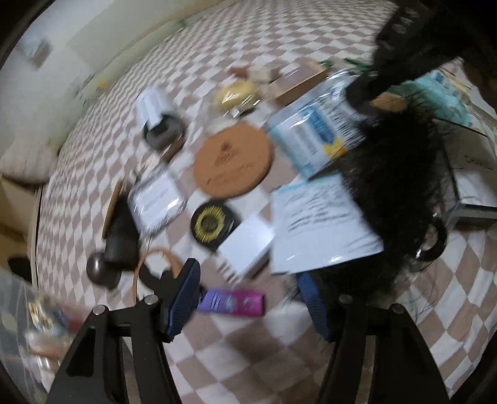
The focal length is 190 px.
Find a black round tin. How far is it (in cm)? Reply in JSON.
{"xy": [213, 224], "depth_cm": 17.2}
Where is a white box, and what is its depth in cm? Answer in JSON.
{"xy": [245, 246], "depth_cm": 14.9}
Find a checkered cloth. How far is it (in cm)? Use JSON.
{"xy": [248, 351], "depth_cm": 13.7}
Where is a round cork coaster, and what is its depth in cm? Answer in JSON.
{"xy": [233, 160], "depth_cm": 19.9}
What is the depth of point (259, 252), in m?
0.14
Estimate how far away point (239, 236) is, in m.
0.15
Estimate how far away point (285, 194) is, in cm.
15.8
